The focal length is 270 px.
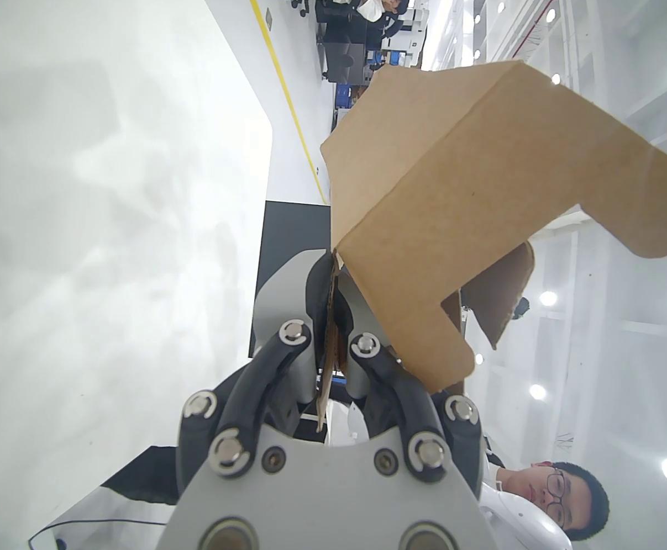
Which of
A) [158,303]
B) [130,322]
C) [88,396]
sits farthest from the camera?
[158,303]

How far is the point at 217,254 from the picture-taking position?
0.448m

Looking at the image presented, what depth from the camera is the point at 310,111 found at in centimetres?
368.1

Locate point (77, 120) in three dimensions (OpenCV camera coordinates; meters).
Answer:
(-0.213, -0.129, 0.199)

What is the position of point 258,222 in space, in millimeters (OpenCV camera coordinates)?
(-174, -121, 610)

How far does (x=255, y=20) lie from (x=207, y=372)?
2371 mm

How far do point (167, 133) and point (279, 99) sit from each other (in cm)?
261.1

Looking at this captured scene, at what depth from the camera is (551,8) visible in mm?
3948

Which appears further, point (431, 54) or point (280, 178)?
point (431, 54)

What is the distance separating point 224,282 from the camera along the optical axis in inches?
19.09

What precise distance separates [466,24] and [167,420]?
8247mm

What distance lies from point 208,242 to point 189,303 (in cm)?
10.1

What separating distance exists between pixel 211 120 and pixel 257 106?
18.8 cm

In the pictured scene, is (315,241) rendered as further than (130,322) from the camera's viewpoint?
Yes

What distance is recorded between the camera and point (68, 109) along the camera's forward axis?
18.9cm

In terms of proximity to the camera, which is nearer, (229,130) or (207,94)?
(207,94)

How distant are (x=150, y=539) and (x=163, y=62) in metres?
2.086

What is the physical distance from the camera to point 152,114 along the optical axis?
276 mm

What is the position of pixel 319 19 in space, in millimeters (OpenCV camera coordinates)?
(-182, -3380, 3307)

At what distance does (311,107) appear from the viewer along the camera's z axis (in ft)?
12.009

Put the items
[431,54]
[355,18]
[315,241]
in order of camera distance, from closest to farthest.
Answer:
[315,241] < [355,18] < [431,54]

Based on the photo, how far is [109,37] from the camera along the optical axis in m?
0.210

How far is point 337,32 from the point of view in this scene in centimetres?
340.8
